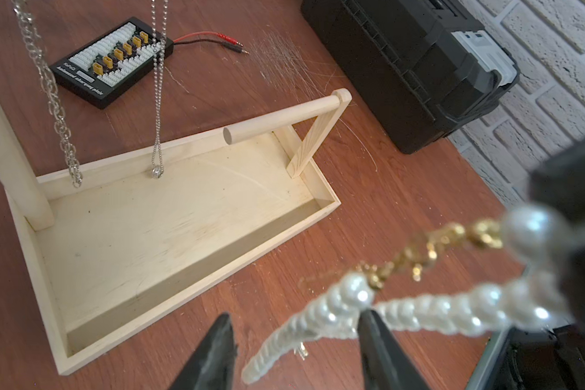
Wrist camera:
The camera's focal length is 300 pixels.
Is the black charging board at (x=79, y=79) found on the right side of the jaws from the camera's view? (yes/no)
no
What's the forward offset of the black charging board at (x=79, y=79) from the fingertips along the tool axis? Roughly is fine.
I'd say 28 centimeters.
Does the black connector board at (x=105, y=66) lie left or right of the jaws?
I'm going with left.
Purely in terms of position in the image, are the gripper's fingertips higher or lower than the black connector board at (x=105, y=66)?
In the image, the gripper's fingertips appear lower than the black connector board at (x=105, y=66).
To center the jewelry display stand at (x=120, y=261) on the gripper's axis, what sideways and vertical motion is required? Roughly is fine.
Go 17 centimeters left and 13 centimeters down.
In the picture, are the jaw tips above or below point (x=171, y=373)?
In the picture, the jaw tips are above point (x=171, y=373).
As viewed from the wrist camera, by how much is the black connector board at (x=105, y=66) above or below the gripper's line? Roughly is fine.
1 centimeter up relative to the gripper axis.
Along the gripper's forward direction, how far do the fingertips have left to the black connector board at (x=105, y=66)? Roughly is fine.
Still 32 centimeters.
